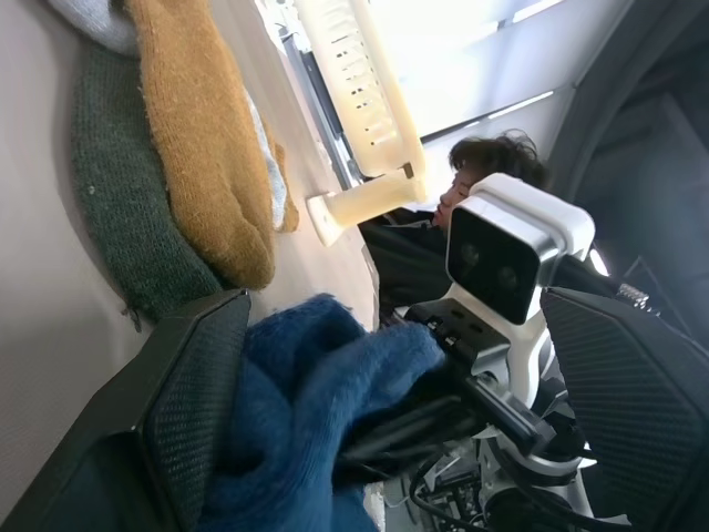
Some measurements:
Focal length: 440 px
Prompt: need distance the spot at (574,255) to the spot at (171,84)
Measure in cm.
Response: about 14.1 cm

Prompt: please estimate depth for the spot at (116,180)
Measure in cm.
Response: about 10.9 cm

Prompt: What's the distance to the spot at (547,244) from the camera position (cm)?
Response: about 14.6 cm

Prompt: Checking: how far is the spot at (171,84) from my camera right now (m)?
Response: about 0.128 m

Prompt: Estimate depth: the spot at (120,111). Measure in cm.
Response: about 11.7 cm

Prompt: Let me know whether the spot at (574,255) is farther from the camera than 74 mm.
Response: yes

